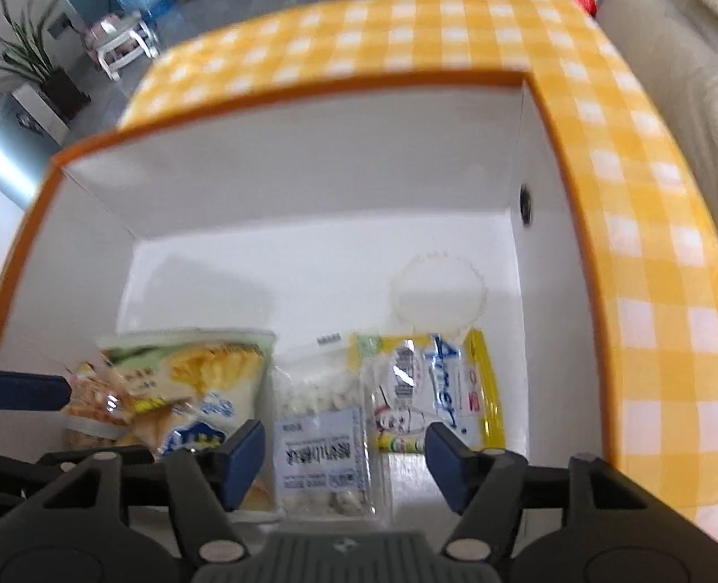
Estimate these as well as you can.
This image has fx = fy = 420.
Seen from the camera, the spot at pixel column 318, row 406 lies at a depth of 21.0 cm.
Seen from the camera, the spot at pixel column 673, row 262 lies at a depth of 22.2 cm.
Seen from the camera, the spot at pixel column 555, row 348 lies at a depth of 16.3 cm.
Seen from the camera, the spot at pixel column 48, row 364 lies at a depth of 21.4 cm.
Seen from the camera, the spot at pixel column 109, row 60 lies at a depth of 137.2 cm.
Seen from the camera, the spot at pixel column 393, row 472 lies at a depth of 20.1 cm.
